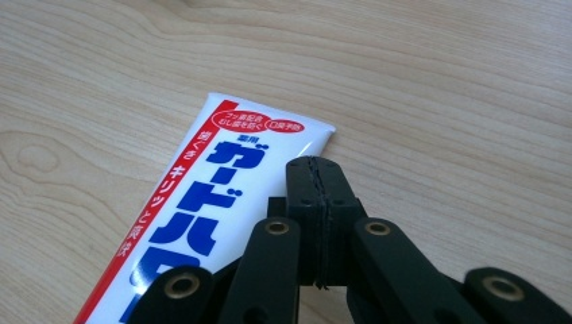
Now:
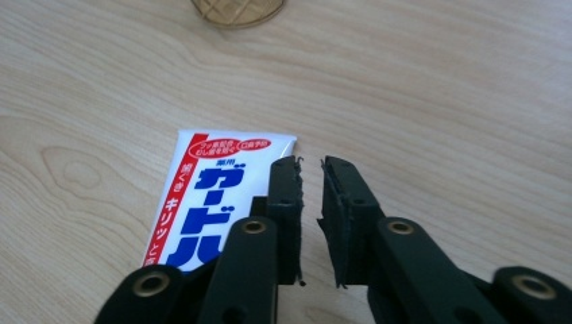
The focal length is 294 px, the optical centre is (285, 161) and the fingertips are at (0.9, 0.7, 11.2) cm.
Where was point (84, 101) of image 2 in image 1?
[39, 82]
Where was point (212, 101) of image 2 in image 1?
[176, 72]
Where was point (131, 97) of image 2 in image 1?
[89, 74]
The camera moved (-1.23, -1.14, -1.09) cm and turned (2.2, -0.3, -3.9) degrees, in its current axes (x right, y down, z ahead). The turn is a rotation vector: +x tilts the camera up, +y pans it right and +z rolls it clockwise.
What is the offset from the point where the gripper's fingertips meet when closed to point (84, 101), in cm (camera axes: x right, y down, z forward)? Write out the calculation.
In image 1: (39, 82)
Lens distortion: small
Corrected for the turn = (39, 82) rotated by (-2.2, 0.3, 3.9) degrees = (50, 78)
Shift in x = 50 - 84 = -34 px
Pixels from centre = 50 - 285 = -235 px
Depth = (focal length * move right - pixels from centre * move ahead) / shift = (294 * (-1.23) - (-235) * (-1.09)) / (-34) = (-361.62 - 256.15) / (-34) = -617.77 / (-34) = 18.2 cm
Right of the camera: about -12.6 cm
Down from the camera: about -3.7 cm
Offset = (right, down, depth) - fingertips = (-12.6, -3.7, 18.2) - (0.9, 0.7, 11.2) = (-13.5, -4.4, 7.0) cm
If I closed now, would that point be between the fingertips? no
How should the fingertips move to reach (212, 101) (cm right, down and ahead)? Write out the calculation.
In image 1: (176, 72)
Lens distortion: small
Corrected for the turn = (176, 72) rotated by (-2.2, 0.3, 3.9) degrees = (185, 77)
Shift in x = 185 - 212 = -27 px
Pixels from centre = 185 - 285 = -100 px
Depth = (focal length * move right - pixels from centre * move ahead) / shift = (294 * (-1.23) - (-100) * (-1.09)) / (-27) = (-361.62 - 109) / (-27) = -470.62 / (-27) = 17.4 cm
Right of the camera = (x - centre x) * depth / focal length = (212 - 285) * 17.4 / 294 = -4.3 cm
Down from the camera = (y - centre y) * depth / focal length = (101 - 161) * 17.4 / 294 = -3.6 cm
Offset = (right, down, depth) - fingertips = (-4.3, -3.6, 17.4) - (0.9, 0.7, 11.2) = (-5.2, -4.3, 6.2) cm
If I closed now, would that point be between the fingertips? no
